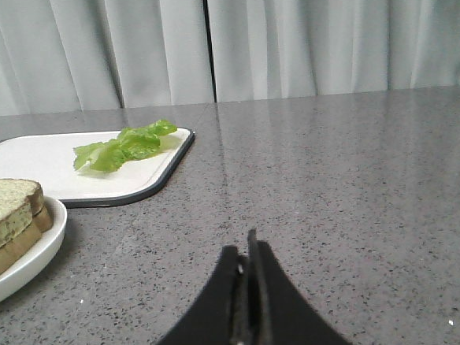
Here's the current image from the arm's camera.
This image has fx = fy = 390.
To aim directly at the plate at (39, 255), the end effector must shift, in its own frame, down.
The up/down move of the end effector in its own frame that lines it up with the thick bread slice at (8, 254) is 9.4 cm down.
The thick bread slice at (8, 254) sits 25.5 cm from the gripper's fingertips.
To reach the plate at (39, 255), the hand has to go left.
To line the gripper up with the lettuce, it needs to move 13.6 cm left.
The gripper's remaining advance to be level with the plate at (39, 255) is 13.8 cm.
